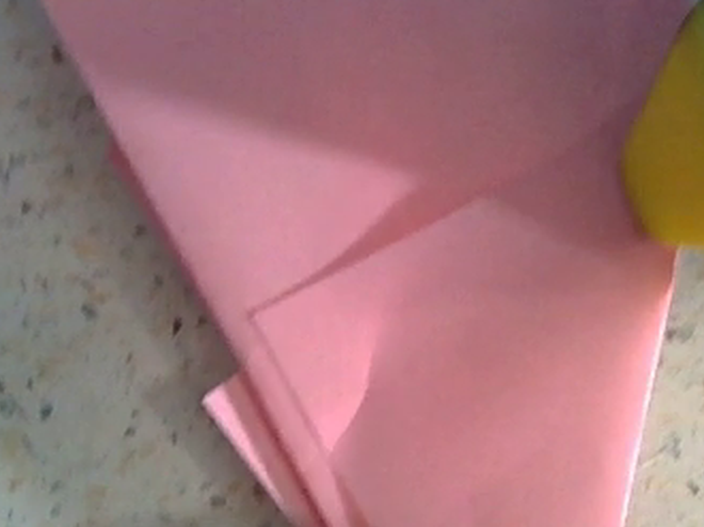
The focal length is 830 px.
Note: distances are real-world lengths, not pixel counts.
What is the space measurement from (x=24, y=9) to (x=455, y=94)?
86 mm

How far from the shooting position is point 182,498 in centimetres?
13.9

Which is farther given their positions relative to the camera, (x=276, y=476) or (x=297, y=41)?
(x=297, y=41)

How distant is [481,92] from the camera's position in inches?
6.54

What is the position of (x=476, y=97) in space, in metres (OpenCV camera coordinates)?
(0.025, -0.033, 0.166)

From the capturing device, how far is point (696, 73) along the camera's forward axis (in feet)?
0.343

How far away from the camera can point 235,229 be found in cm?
15.2

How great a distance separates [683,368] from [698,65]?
0.239 feet

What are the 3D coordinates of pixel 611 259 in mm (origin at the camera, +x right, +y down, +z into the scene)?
(49, -1, 153)

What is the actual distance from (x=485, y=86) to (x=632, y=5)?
0.042 meters

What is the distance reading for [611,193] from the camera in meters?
0.159

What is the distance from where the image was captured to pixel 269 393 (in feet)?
0.467

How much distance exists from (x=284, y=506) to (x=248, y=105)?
0.243 ft

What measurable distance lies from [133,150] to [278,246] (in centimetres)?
3.2

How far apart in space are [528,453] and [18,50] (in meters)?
0.123

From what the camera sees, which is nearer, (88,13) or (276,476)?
(276,476)

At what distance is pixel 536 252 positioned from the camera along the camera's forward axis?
0.501 feet

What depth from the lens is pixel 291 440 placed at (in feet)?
0.458

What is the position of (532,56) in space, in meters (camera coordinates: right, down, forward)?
(0.037, -0.042, 0.171)

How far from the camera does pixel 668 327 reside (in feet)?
0.526
